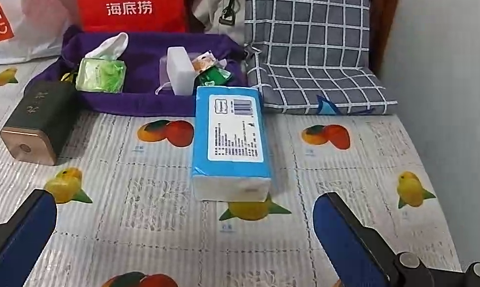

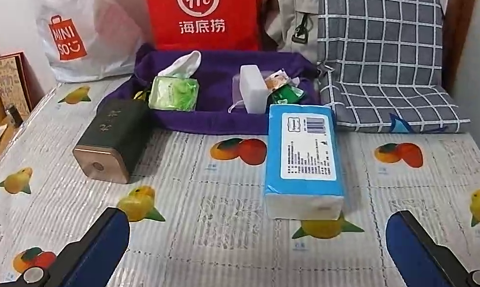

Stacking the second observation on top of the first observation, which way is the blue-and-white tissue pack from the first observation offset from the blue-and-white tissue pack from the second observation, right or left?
left

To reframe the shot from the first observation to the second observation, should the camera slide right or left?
left

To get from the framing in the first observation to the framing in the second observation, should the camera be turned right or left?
left

